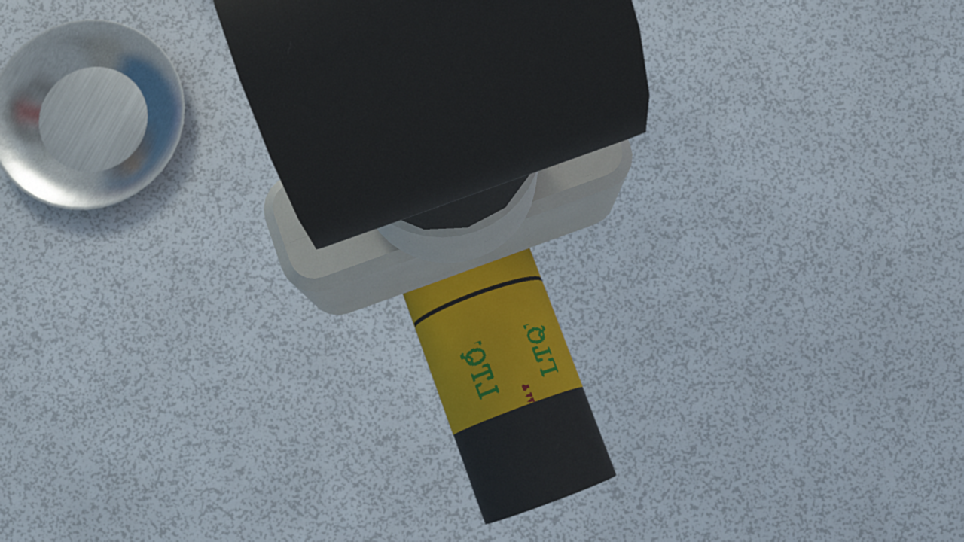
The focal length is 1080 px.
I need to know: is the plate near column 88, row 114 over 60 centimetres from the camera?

yes

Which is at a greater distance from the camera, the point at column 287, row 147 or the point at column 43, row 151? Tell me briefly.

That would be the point at column 43, row 151.

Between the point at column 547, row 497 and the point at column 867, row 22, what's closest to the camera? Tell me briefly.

The point at column 547, row 497 is closest.

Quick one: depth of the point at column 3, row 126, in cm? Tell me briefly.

Its depth is about 84 centimetres.

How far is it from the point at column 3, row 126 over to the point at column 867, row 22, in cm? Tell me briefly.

I'd say 68 centimetres.

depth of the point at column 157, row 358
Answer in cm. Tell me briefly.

Looks like 82 centimetres.

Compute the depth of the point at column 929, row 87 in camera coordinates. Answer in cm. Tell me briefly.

The camera is 85 centimetres from the point at column 929, row 87.

